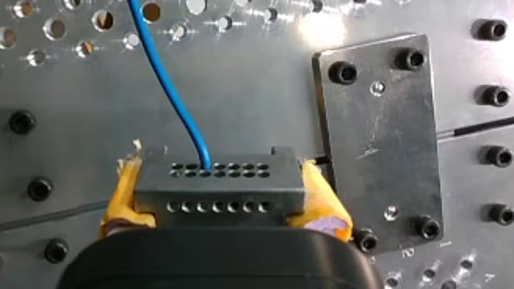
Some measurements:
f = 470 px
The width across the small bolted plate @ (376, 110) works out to 5 cm.
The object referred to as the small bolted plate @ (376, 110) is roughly 10 cm long.
